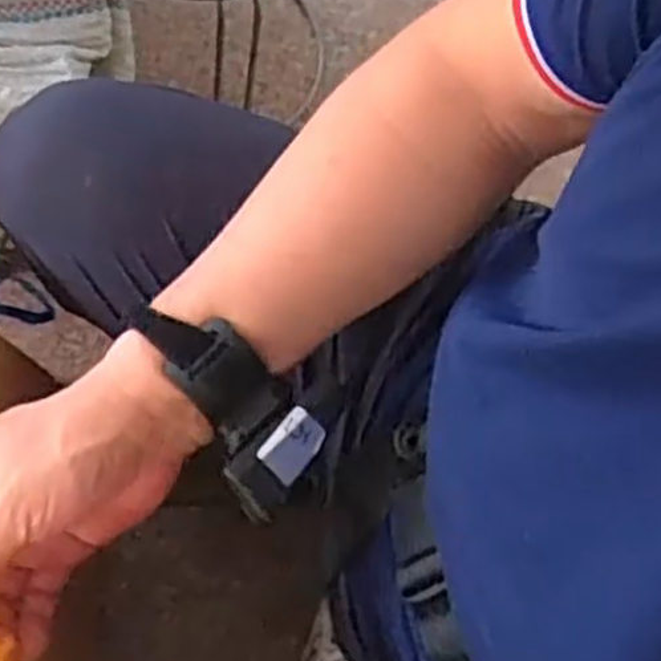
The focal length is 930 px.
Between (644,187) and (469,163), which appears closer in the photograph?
(644,187)

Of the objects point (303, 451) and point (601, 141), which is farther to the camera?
point (303, 451)

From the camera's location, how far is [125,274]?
0.530 m

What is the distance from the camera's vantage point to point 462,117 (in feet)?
1.339

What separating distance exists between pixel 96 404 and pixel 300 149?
0.493ft

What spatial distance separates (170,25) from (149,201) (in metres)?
0.664

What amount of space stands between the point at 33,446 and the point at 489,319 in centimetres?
19.8

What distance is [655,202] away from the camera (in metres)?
0.282

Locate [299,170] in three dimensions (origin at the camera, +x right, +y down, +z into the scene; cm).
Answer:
(-1.5, -7.5, 43.1)

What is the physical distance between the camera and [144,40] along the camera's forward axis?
42.56 inches

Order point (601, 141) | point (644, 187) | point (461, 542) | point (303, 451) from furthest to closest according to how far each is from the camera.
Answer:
point (303, 451)
point (461, 542)
point (601, 141)
point (644, 187)

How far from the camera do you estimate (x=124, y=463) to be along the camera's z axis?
1.368 ft

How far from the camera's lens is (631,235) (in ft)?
0.960

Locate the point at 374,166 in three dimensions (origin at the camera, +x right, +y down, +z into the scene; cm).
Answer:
(2.0, -7.5, 41.9)

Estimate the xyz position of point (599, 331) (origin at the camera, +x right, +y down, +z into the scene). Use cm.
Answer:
(8.1, -0.2, 30.3)

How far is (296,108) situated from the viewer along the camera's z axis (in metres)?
1.080

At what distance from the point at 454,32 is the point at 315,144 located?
3.21 inches

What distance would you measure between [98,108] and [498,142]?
0.246 m

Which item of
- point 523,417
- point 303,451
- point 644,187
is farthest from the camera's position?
point 303,451

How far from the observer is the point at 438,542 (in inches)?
16.22

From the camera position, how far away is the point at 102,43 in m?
0.683

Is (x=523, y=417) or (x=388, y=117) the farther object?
(x=388, y=117)

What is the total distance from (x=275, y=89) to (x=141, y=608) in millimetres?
579
